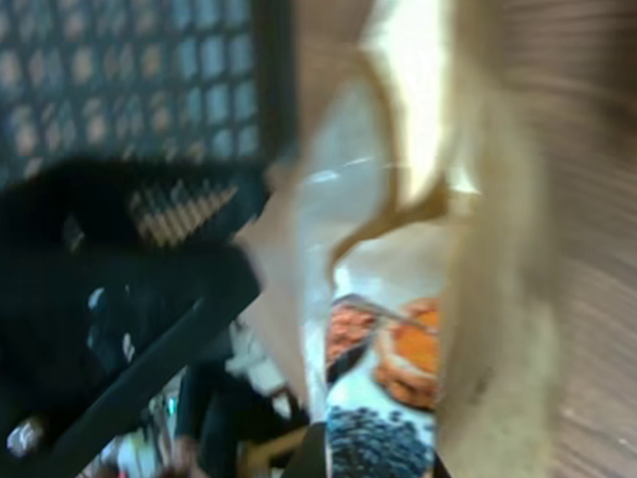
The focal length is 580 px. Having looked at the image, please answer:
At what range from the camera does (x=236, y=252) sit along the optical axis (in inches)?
5.59

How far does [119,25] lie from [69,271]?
1.062 feet

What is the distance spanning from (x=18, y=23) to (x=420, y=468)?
0.399 meters

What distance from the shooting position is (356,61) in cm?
40.2

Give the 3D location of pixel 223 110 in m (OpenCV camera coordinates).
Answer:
(-0.073, -0.102, 0.467)

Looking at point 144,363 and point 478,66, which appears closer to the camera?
point 144,363

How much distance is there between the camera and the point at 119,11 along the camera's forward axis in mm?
404

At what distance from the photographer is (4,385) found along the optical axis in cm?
13.4

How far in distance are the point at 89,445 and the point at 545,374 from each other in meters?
0.236

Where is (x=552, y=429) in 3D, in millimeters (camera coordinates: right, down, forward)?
(128, 104, 299)

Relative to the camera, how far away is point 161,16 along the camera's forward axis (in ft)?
1.372

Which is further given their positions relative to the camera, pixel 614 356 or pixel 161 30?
pixel 161 30

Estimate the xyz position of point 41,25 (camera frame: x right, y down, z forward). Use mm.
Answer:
(-174, -135, 386)

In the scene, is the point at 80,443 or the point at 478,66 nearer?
the point at 80,443

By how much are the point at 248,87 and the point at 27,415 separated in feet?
1.220

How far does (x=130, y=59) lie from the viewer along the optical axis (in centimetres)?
41.9

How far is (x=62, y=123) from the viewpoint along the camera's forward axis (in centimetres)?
41.4

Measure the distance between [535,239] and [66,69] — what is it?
322 mm

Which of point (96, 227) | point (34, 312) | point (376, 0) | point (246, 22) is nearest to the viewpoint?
point (34, 312)

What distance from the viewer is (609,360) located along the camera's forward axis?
10.02 inches

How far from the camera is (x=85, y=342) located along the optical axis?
138mm

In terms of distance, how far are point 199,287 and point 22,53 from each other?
32.1 cm

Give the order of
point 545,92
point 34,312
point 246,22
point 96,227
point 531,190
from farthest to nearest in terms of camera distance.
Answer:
point 246,22
point 531,190
point 545,92
point 96,227
point 34,312
